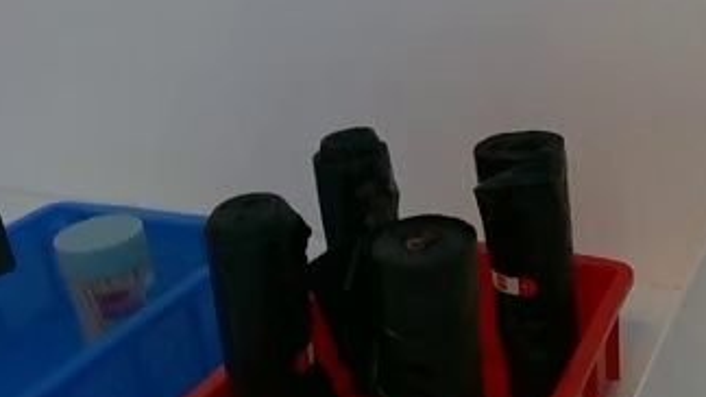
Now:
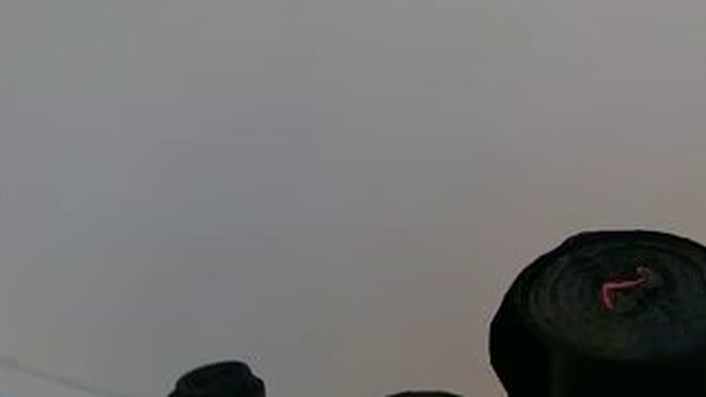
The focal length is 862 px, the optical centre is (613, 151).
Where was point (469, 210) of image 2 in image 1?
[526, 10]
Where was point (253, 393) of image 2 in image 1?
[379, 152]
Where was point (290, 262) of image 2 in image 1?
[373, 79]
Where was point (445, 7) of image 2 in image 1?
out of view
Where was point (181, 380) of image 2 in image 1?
[323, 141]
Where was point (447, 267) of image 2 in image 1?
[511, 63]
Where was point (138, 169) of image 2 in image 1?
[228, 13]
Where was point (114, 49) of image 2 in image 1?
out of view
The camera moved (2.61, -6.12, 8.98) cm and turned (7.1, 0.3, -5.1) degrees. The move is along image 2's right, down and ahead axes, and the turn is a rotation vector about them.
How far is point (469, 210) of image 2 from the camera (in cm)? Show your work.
Match in image 1: (526, 10)
Lens distortion: small
With the camera's turn undone = (526, 10) rotated by (-7.1, -0.3, 5.1) degrees = (531, 111)
Disparity in y = 111 − 210 = -99 px
Pixels from centre = 111 − 151 = -40 px
Depth = (focal length × move down − pixels from centre × move ahead) / disparity = (862 × (-6.12) − (-40) × 8.98) / (-99) = (-5275.44 − (-359.2)) / (-99) = -4916.24 / (-99) = 49.7 cm
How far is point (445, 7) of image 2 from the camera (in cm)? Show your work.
Match in image 1: out of view, so can't triangulate
Estimated depth ≈ 46.8 cm
